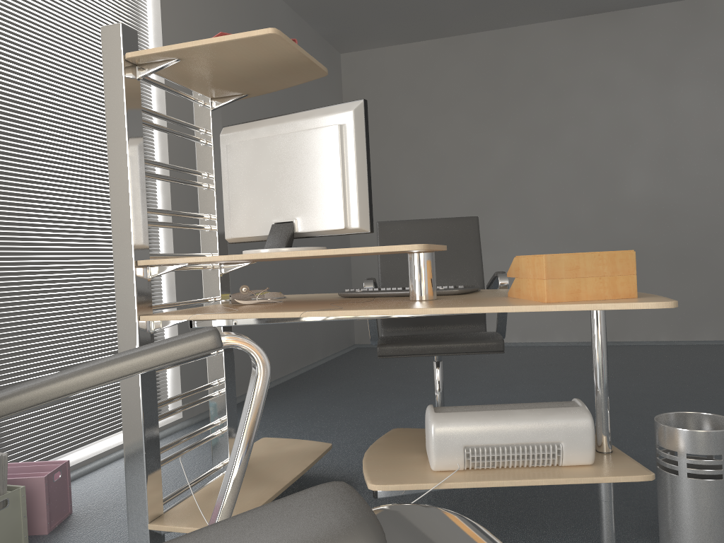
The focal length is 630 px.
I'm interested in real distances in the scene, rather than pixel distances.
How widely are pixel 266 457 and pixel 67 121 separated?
1.74m

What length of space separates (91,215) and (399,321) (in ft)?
5.00

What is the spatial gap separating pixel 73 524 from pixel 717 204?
17.7 ft

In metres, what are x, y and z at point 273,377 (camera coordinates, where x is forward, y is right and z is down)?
(4.57, -0.64, 0.77)

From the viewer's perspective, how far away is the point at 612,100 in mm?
5632

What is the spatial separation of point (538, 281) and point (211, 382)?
1227mm

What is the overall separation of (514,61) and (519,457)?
4.98 m

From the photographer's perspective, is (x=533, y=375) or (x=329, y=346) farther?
(x=329, y=346)

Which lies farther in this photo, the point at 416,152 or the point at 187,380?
the point at 416,152

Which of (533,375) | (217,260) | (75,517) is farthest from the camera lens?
(533,375)

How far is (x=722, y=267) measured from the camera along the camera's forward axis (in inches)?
213

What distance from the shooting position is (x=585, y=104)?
18.7 ft

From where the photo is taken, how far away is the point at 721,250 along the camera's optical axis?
5.41 metres

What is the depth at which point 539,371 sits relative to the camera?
4563 millimetres

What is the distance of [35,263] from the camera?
103 inches

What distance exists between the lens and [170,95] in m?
3.47

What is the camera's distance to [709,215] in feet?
17.8

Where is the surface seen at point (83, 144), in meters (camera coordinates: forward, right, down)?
(2.91, -1.30, -0.59)

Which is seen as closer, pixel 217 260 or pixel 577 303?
pixel 577 303

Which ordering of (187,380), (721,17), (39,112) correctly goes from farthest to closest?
(721,17) → (187,380) → (39,112)

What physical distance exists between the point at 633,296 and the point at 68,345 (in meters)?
2.33

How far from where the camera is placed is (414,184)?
6186 millimetres

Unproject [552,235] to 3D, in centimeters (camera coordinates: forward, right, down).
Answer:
(581, 177, -34)
